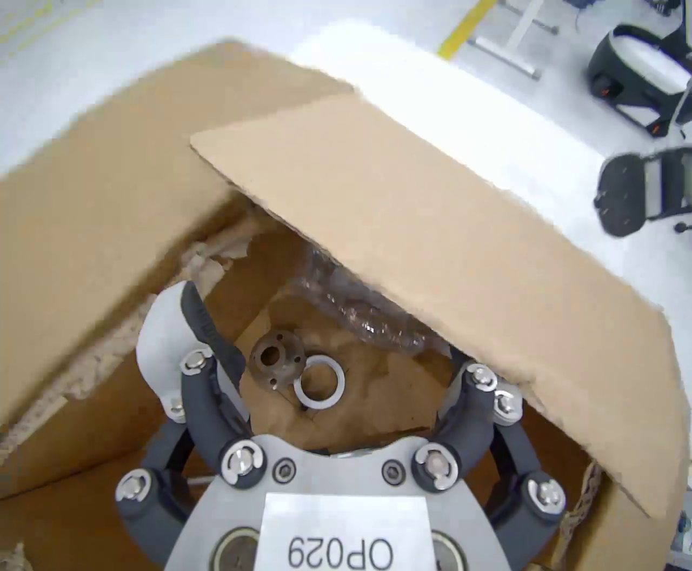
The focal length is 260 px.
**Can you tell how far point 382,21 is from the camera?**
about 57.8 in

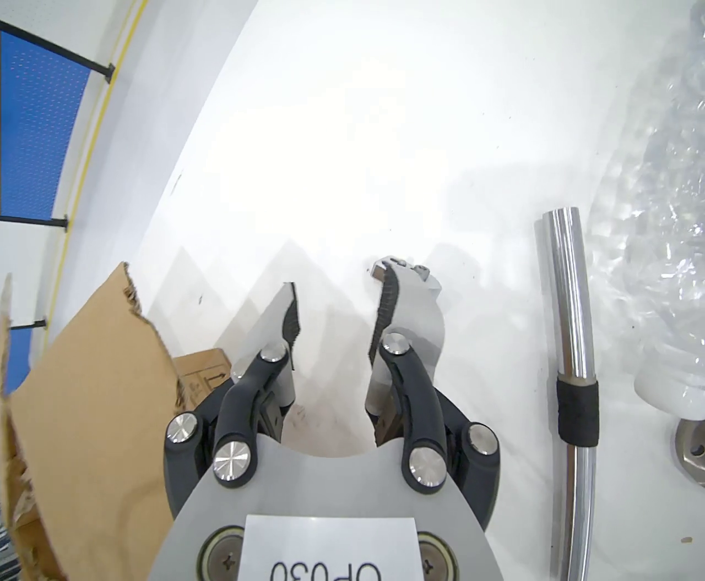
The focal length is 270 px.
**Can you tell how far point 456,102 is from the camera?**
about 6.4 in

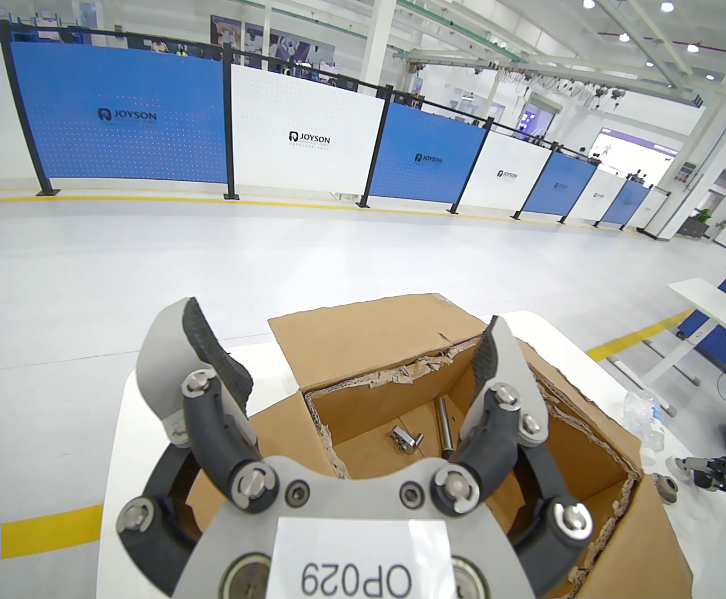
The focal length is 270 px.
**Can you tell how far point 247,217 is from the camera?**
about 90.2 in

